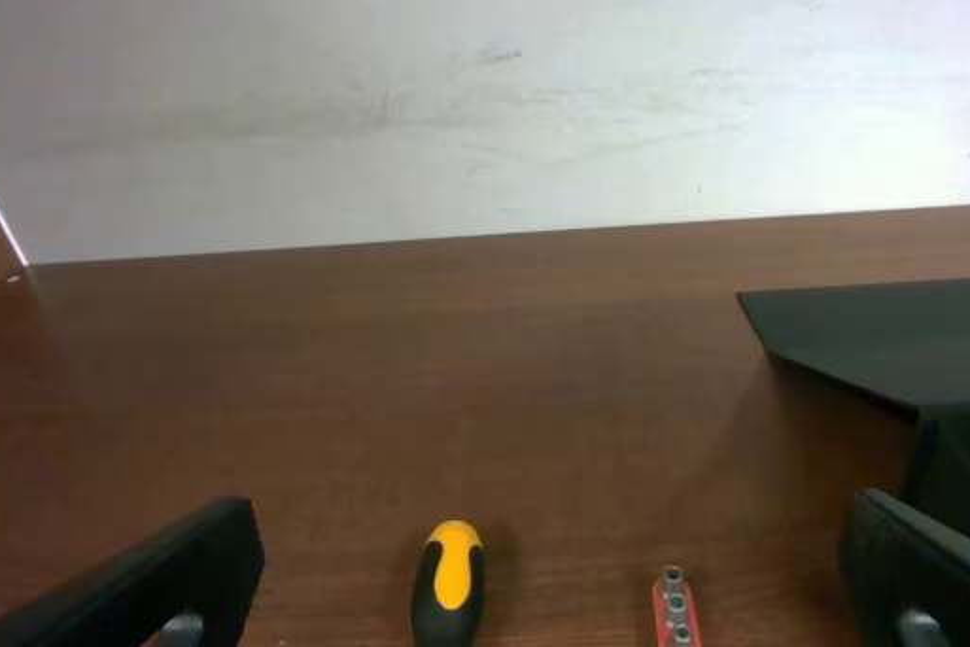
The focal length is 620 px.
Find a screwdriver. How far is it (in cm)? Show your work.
Pixel: (449, 589)
Endpoints: (416, 583), (483, 583)
Size in the image = 483 - 416 = 67 px
Actual size ≈ 2.7 cm
Depth = focal length * actual size / size in the image = 620 * 2.7 / 67 = 25.0 cm
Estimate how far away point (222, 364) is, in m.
0.444
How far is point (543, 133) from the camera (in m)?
0.574
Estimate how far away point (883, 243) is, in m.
0.565
